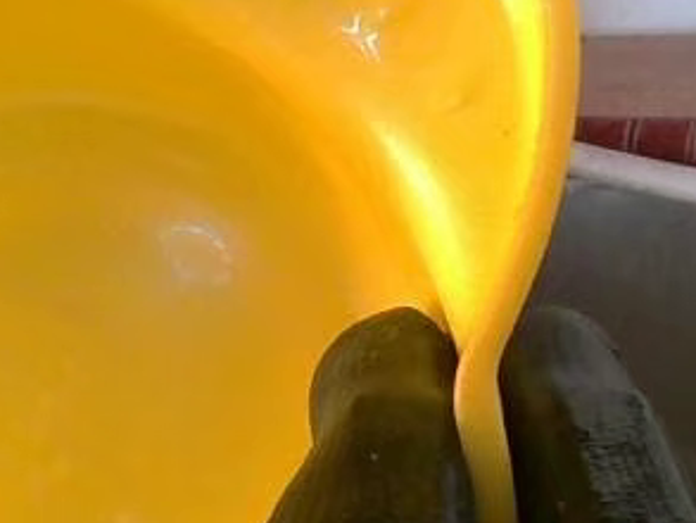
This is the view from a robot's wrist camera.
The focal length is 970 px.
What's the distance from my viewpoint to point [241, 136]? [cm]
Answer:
The camera is 11.3 centimetres from point [241, 136].
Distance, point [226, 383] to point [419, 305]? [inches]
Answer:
They're about 1.3 inches apart.
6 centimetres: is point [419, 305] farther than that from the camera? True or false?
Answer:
true
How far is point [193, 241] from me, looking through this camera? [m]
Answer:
It's 0.122 metres away.
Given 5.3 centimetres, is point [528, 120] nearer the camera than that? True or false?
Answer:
false
